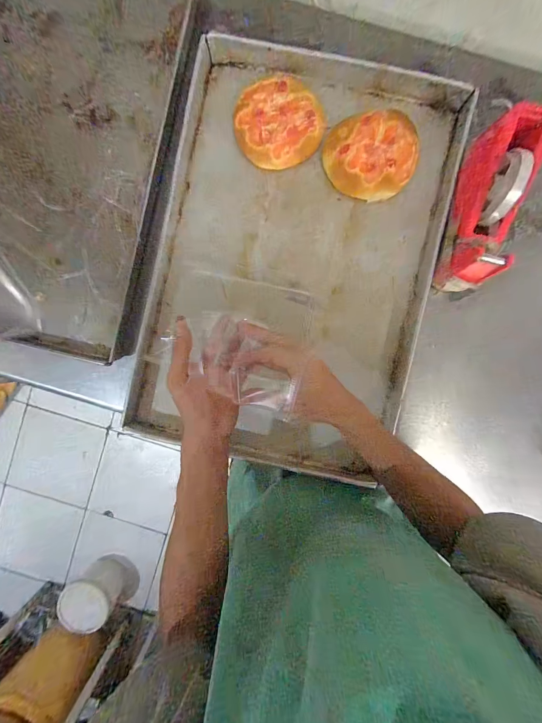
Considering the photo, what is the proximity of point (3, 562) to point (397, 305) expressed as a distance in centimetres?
217.2

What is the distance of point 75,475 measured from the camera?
1.57 m

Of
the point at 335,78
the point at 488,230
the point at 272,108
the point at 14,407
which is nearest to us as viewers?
the point at 488,230

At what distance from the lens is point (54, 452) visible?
155.2 cm

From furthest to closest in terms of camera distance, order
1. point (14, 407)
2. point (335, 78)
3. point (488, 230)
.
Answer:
point (14, 407), point (335, 78), point (488, 230)

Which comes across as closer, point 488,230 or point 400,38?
point 488,230

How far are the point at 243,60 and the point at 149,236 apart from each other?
301mm

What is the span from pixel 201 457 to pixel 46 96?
0.61 meters

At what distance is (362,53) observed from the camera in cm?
48.1

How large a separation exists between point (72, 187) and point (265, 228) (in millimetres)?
310

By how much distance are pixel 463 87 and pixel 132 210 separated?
511 mm

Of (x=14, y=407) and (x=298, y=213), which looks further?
(x=14, y=407)

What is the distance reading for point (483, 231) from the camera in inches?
15.34

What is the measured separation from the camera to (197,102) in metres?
0.45

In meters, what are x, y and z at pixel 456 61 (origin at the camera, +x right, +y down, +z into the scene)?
(0.281, -0.455, 0.458)

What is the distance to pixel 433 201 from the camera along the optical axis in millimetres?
458

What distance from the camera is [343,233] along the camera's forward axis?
1.566ft

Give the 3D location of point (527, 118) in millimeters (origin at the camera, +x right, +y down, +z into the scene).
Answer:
(304, -289, 359)

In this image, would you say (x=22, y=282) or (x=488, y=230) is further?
(x=22, y=282)

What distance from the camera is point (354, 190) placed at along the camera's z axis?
45.8cm

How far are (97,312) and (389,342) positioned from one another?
467 mm

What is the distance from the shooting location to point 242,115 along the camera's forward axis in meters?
0.45

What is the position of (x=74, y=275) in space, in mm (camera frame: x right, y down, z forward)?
(-314, -137, 484)
